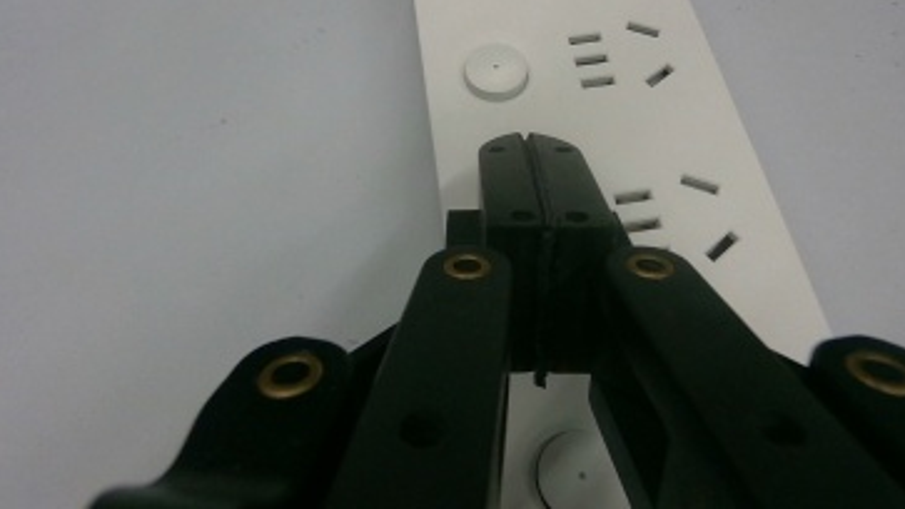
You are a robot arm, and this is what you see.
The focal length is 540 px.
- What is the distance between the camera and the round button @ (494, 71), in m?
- about 0.126 m
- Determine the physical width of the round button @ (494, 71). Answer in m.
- about 0.014 m
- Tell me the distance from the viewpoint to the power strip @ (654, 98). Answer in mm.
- about 123 mm
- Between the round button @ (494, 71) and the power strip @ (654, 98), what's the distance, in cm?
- about 3.7 cm
